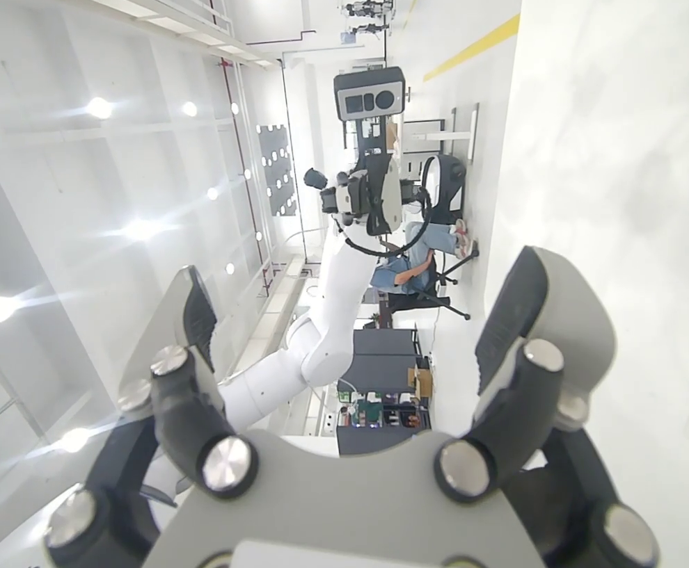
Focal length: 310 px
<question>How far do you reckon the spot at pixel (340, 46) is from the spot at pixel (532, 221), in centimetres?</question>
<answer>About 741.0 cm apart.</answer>
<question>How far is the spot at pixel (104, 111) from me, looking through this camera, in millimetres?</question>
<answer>About 3976 mm from the camera.</answer>
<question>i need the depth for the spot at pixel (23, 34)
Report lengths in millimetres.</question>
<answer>About 3141 mm from the camera.</answer>
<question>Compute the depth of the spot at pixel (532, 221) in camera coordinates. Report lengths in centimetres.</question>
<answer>Looks like 38.7 cm.</answer>
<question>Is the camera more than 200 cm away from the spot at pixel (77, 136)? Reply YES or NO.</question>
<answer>YES.</answer>
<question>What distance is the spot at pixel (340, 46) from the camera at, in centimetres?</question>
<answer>Close to 590.3 cm.</answer>
